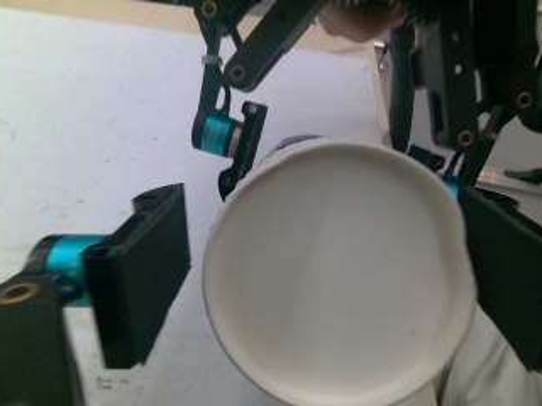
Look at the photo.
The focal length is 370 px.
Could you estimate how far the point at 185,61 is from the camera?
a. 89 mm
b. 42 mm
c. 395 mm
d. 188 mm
c
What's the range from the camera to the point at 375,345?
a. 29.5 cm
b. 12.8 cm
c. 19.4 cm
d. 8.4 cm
d
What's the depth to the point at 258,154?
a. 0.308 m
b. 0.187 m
a
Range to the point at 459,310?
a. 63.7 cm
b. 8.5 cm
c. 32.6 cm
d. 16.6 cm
b
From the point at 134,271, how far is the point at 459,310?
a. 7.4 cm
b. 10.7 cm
a
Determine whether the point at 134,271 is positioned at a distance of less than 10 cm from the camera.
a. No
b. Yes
b
